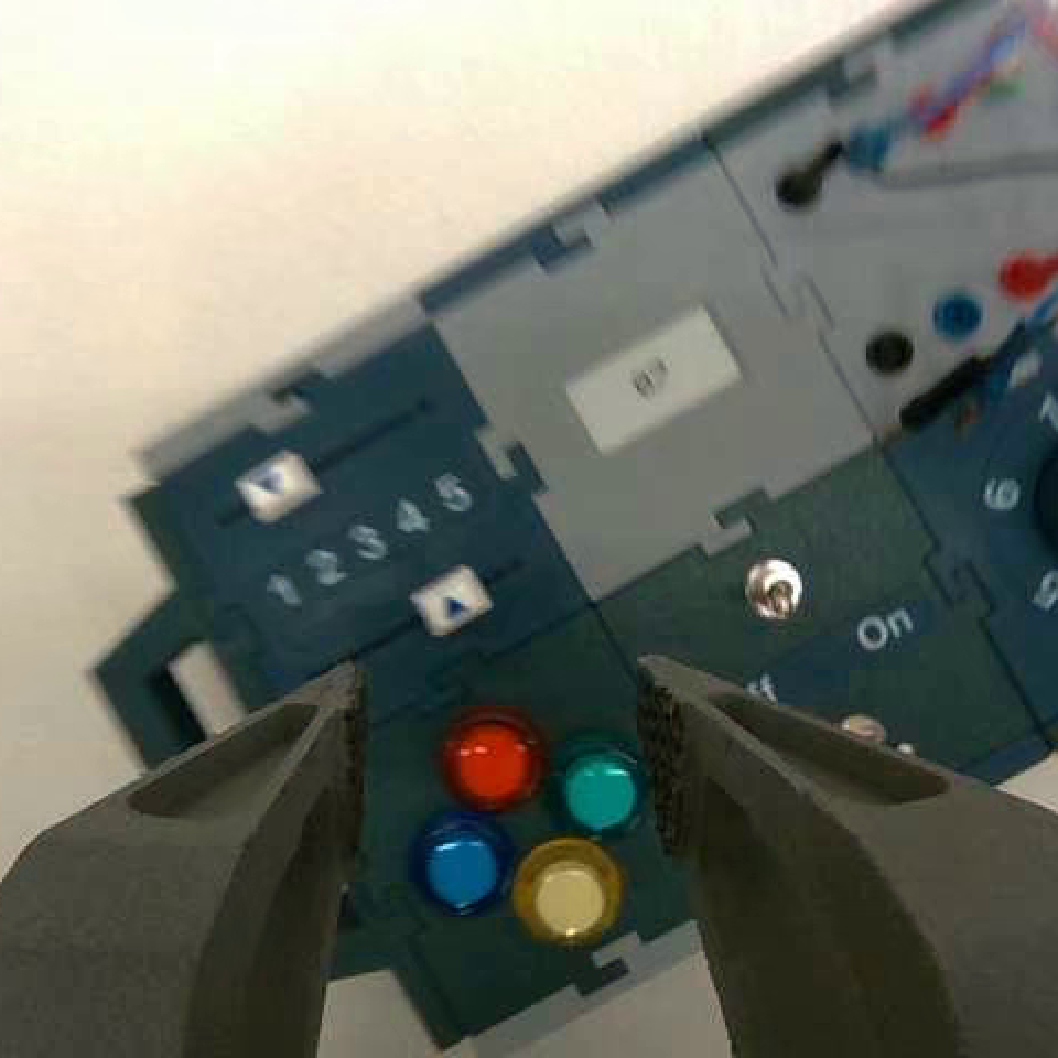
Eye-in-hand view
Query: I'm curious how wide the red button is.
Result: Around 30 millimeters across.
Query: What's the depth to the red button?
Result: The red button sits about 283 millimeters away.
